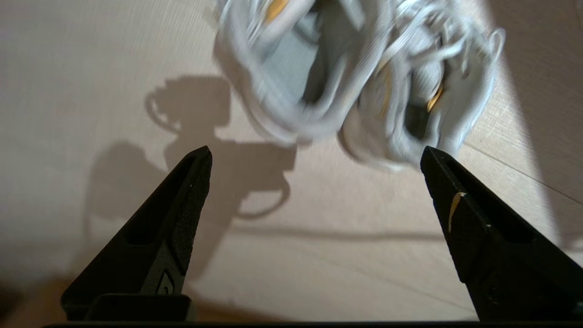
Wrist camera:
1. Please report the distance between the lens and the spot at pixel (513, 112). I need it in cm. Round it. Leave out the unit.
35
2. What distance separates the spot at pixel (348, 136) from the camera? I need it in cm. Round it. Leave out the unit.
35
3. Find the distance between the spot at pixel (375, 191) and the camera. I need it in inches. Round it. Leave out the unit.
15
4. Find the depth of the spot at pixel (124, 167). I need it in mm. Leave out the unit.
355
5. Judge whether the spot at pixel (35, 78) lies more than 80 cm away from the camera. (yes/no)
No
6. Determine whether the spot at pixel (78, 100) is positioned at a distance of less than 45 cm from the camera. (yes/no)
Yes
